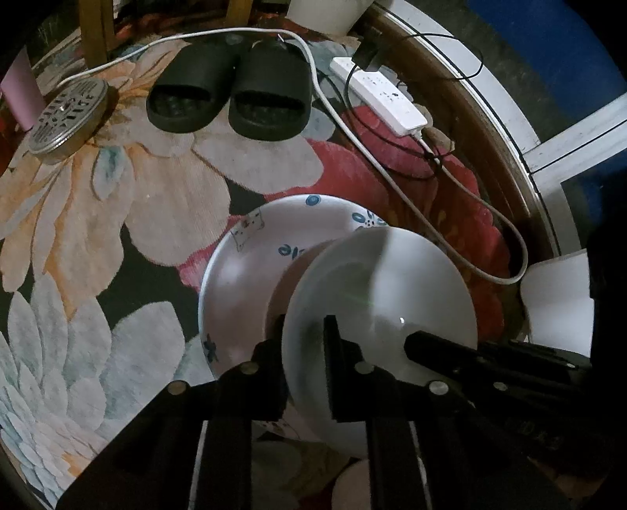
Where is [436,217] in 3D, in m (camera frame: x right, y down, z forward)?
(0.178, -0.063, 0.309)

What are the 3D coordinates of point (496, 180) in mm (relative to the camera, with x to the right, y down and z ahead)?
(370, -163, 361)

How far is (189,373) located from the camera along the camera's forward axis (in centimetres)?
17.0

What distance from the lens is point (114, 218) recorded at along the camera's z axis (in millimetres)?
173

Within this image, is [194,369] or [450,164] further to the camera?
[450,164]

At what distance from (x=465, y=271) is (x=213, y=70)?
1.402 ft

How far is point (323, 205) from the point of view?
0.189 m

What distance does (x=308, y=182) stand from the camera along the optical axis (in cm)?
25.0

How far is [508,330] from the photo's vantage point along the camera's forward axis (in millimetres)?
327

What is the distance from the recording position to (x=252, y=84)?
8.21 inches

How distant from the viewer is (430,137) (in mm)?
359

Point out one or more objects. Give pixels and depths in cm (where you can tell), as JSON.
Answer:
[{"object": "perforated metal lid", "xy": [67, 114]}, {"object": "white sheet", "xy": [557, 298]}, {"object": "plain white plate", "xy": [392, 294], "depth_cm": 14.0}, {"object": "white power strip", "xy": [380, 94], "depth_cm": 30.2}]

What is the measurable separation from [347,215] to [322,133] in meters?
0.143

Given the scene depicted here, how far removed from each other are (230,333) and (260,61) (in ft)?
0.966

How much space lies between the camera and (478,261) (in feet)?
1.077

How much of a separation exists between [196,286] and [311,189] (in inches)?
5.94

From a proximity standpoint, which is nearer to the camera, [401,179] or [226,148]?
[226,148]

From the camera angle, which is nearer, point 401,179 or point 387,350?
point 387,350
